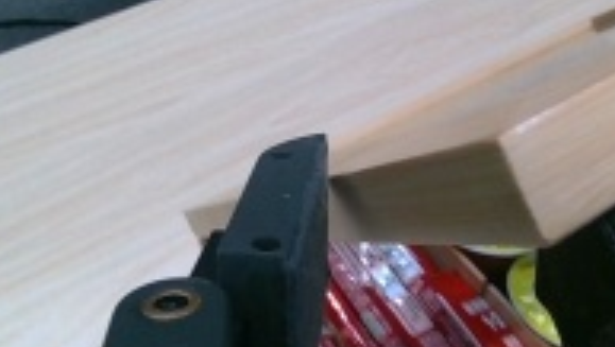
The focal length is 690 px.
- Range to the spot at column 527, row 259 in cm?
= 26.0
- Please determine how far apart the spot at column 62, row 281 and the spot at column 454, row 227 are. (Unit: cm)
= 31.0
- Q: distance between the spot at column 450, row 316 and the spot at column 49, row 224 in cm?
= 24.1
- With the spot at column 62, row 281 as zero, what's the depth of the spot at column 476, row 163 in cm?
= -28.4
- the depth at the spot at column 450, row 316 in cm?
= 24.2
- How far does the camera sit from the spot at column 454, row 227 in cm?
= 9.1
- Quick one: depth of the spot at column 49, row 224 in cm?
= 39.0
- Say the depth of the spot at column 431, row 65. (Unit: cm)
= 45.6
